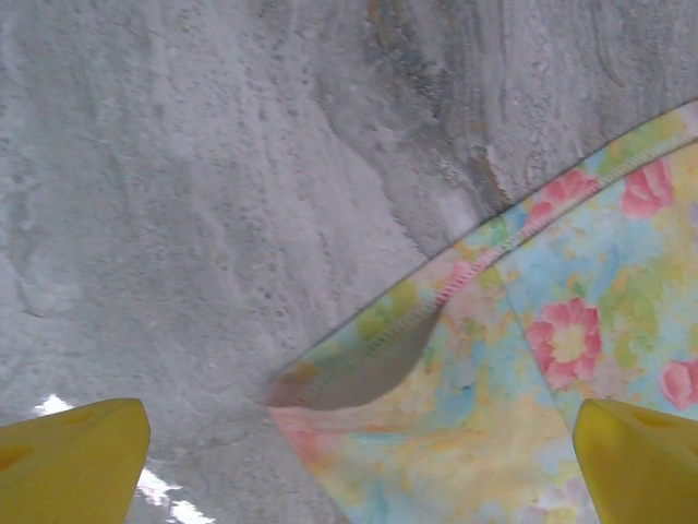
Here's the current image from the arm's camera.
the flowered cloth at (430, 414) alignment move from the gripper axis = right: 0.031 meters / down: 0.070 meters
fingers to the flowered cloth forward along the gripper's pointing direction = 0.073 meters
